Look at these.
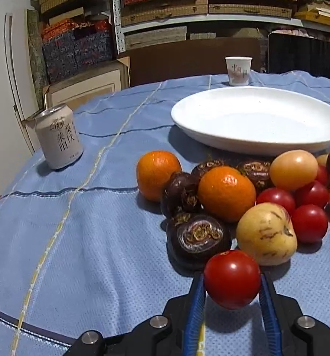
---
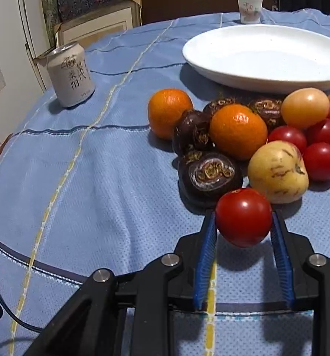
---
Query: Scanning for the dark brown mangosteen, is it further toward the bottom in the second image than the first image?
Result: no
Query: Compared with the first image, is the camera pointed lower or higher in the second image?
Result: lower
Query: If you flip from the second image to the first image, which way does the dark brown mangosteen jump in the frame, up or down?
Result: down
